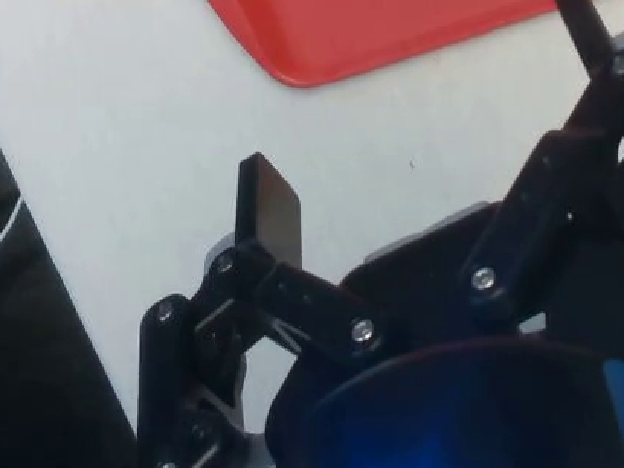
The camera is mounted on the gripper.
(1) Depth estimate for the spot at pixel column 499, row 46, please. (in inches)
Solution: 21.8
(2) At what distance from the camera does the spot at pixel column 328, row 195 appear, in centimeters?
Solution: 62.1
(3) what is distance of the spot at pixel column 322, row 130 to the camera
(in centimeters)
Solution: 60.5
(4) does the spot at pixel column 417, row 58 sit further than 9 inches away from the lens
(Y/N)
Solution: Y
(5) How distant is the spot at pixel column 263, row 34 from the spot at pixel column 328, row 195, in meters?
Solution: 0.117
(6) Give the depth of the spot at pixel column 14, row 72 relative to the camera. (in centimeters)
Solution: 65.3
